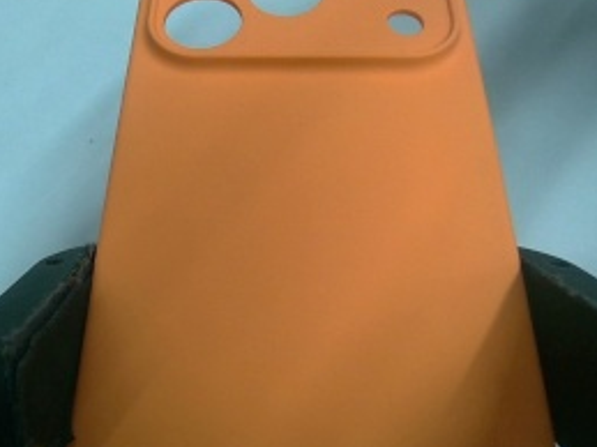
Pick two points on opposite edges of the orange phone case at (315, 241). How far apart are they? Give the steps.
Actual size ≈ 6.4 cm
Endpoints: (100, 241), (515, 241)
Size in the image = 515 − 100 = 415 px
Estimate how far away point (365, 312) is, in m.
0.072
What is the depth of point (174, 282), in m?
0.074
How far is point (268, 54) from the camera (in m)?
0.089
